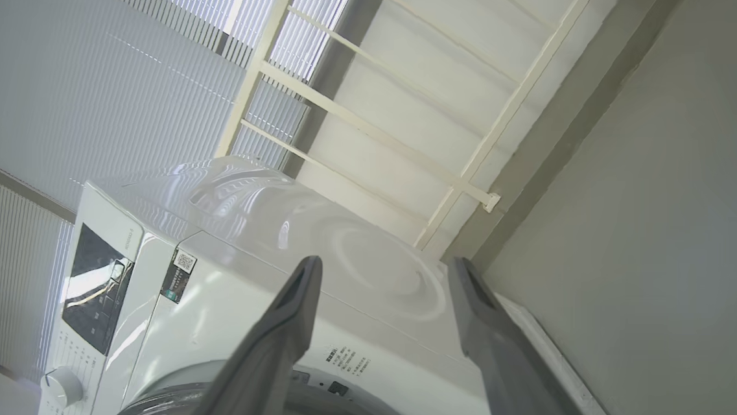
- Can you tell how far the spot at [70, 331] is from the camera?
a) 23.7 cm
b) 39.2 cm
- b) 39.2 cm
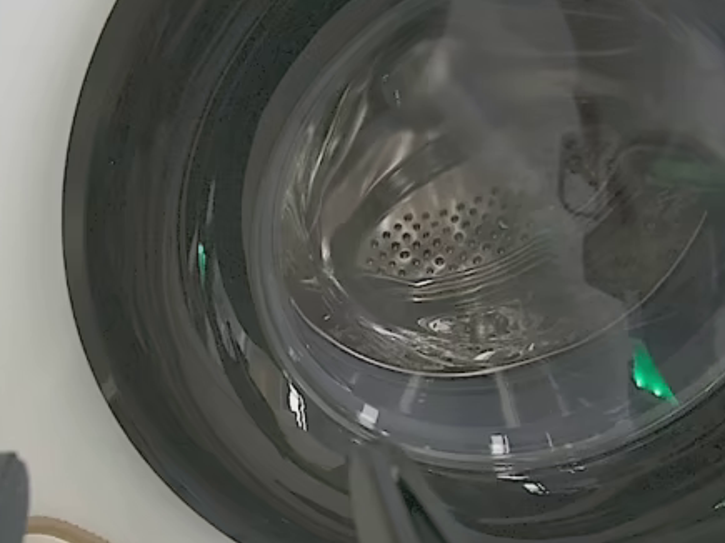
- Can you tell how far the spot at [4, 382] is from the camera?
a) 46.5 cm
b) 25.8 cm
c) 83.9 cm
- a) 46.5 cm
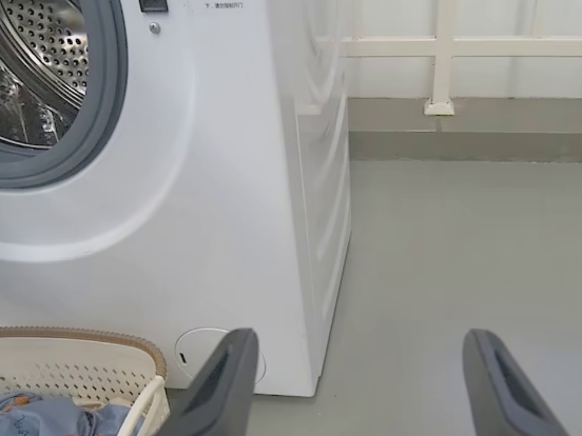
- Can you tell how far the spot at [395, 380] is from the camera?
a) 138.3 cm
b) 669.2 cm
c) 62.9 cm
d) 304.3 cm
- c) 62.9 cm
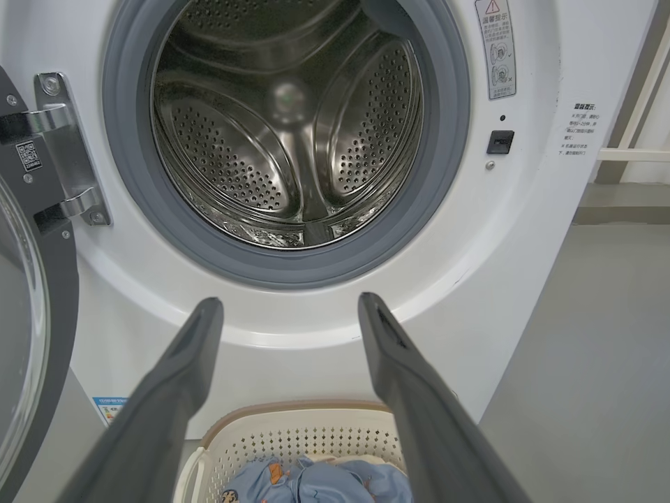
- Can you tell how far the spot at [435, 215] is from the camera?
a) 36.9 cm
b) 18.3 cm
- a) 36.9 cm
